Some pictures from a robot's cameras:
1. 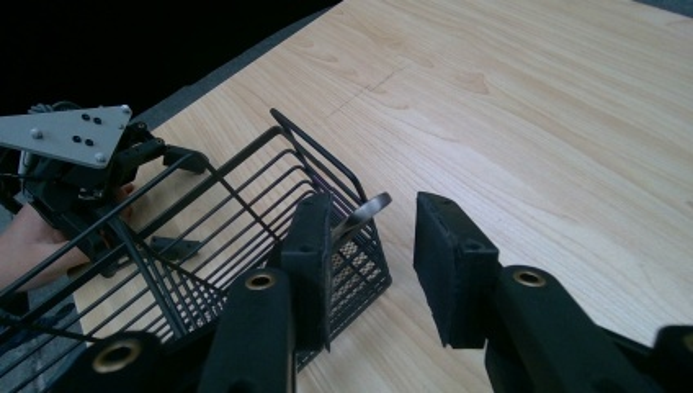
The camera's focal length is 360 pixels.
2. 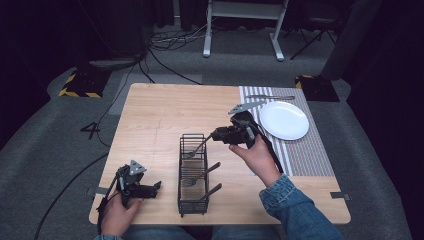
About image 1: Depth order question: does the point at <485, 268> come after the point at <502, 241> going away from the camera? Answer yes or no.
No.
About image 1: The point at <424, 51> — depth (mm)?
383
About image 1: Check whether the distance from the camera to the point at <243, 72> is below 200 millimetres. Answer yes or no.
No.
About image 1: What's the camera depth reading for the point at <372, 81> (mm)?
377
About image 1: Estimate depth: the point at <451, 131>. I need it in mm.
322
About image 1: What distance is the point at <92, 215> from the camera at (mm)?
278
